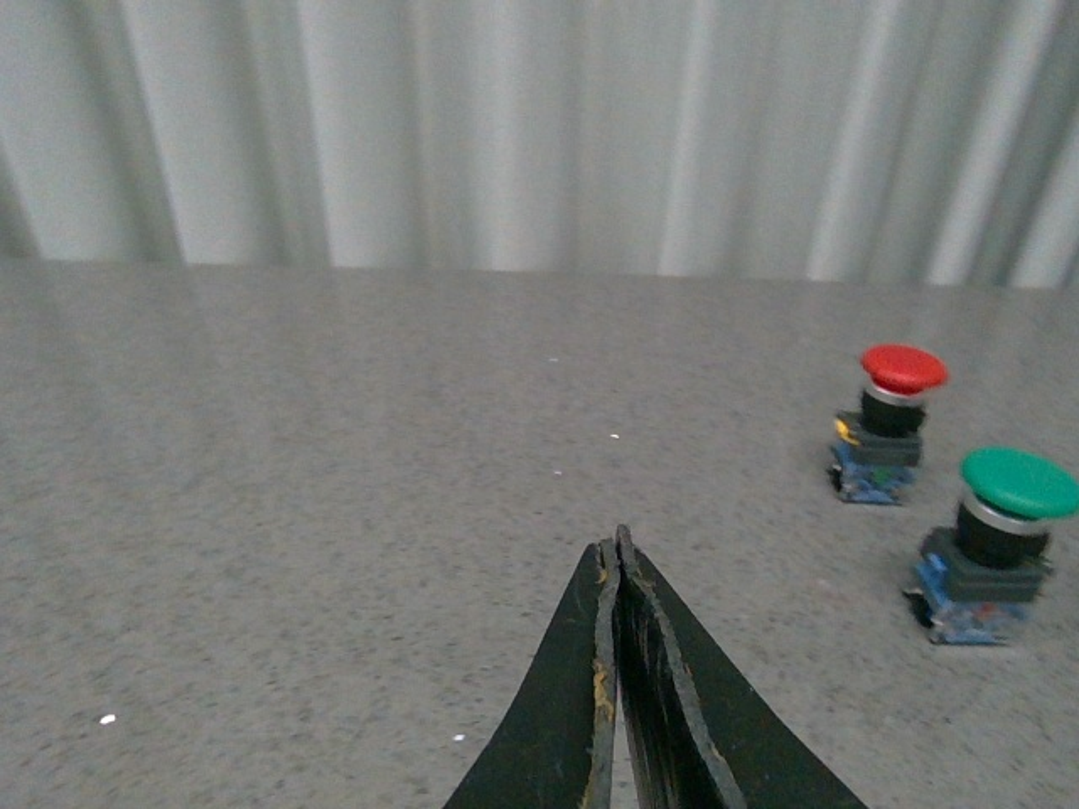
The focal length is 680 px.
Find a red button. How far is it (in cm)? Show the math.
Location: (901, 369)
Edge pixels: (865, 369), (946, 369)
Apparent span = 946 - 865 = 81 px
Real span ≈ 3.8 cm
Depth = focal length × real span / apparent span = 680 × 3.8 / 81 = 31.9 cm
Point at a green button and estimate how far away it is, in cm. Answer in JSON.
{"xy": [1017, 481], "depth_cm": 24.0}
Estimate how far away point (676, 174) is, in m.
0.600
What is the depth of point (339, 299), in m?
0.608
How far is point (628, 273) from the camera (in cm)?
65.0
